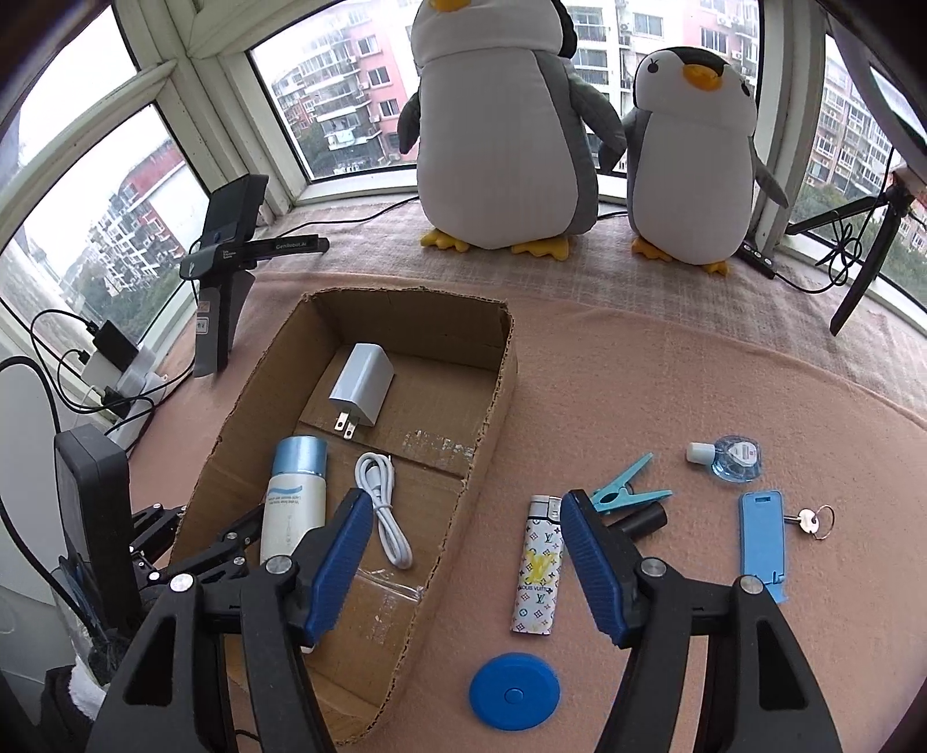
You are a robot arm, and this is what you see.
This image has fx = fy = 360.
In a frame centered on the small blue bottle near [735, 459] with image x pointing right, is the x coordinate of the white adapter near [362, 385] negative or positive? Negative
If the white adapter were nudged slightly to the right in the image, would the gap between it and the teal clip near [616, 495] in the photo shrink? Yes
